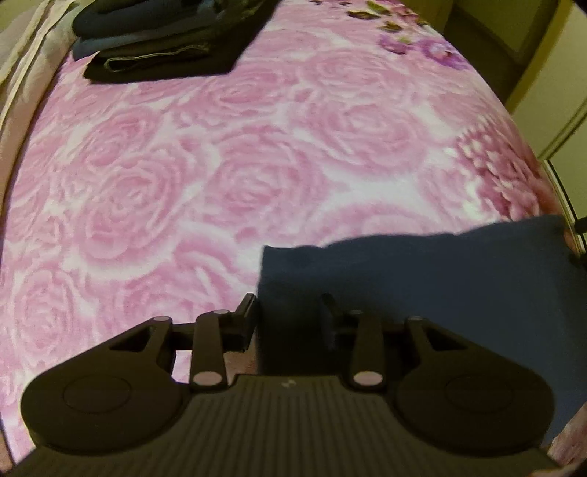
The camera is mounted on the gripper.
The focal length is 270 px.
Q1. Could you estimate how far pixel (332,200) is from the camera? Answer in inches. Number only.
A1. 8.0

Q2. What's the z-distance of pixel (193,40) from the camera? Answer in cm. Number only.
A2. 23.8

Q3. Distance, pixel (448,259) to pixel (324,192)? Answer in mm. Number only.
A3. 105

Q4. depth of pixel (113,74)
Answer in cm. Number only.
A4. 27.7

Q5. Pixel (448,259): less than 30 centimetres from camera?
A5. yes

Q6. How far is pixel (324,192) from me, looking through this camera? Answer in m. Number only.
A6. 0.206

